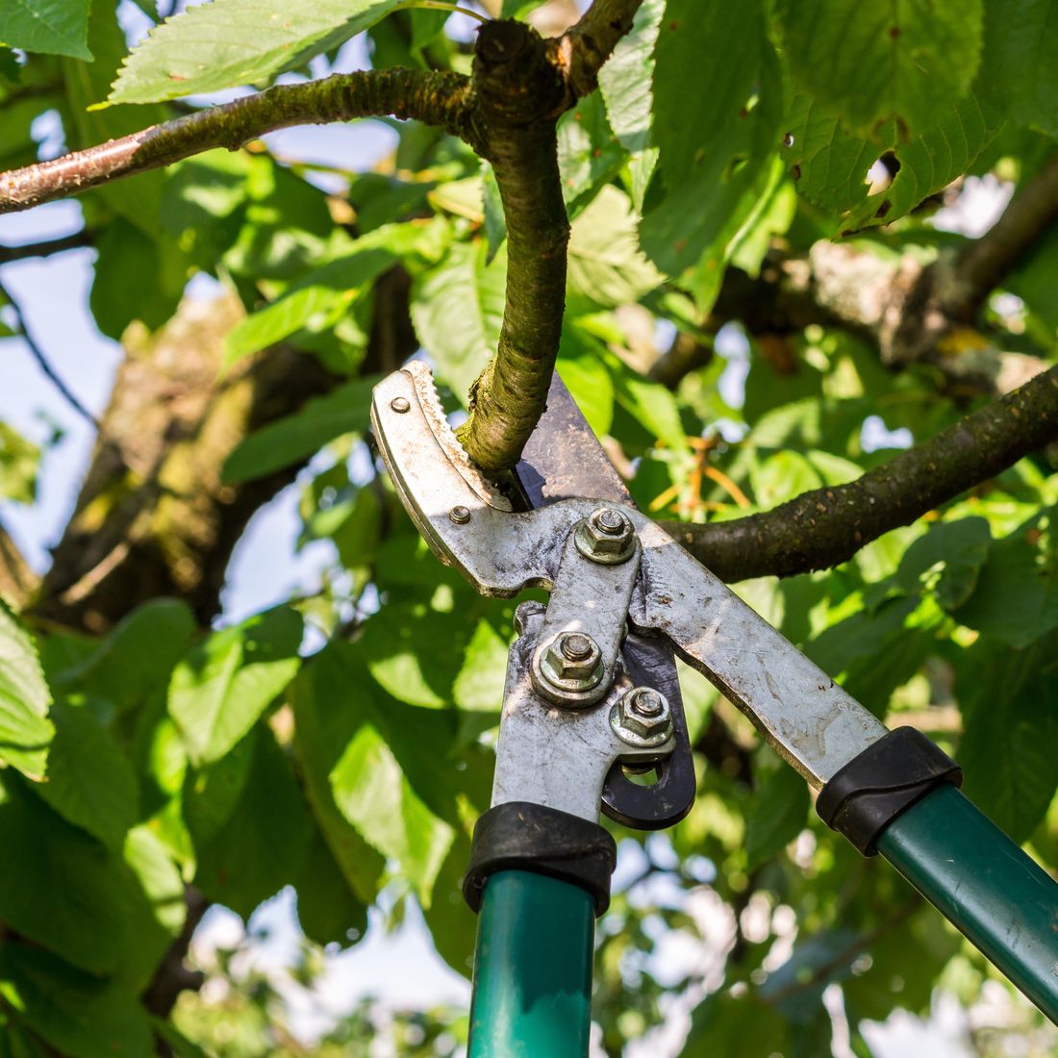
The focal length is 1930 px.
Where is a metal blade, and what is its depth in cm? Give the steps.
Pixel: (644, 660)
Opposite edges: (552, 374), (669, 825)
Size in the image = sqrt((669 - 552)**2 + (825 - 374)**2) = 466 px
Actual size ~ 15.2 cm
Distance = focal length * actual size / size in the image = 1930 * 15.2 / 466 = 63.0 cm
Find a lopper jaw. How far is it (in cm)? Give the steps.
Pixel: (655, 583)
Opposite edges: (371, 418), (870, 743)
Size in the image = sqrt((870 - 371)**2 + (743 - 418)**2) = 596 px
Actual size ~ 18.4 cm
Distance = focal length * actual size / size in the image = 1930 * 18.4 / 596 = 59.6 cm
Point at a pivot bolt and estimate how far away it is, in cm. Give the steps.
Pixel: (571, 662)
Opposite edges: (542, 653), (601, 672)
Size in the image = sqrt((601 - 542)**2 + (672 - 653)**2) = 62 px
Actual size ~ 1.8 cm
Distance = focal length * actual size / size in the image = 1930 * 1.8 / 62 = 56.0 cm
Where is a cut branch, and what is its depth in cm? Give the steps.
Pixel: (529, 237)
Opposite edges: (510, 466), (522, 28)
Size in the image = sqrt((522 - 510)**2 + (466 - 28)**2) = 438 px
Actual size ~ 11.4 cm
Distance = focal length * actual size / size in the image = 1930 * 11.4 / 438 = 50.2 cm
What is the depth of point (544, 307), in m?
0.520
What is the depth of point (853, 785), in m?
0.541
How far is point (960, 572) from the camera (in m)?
0.733
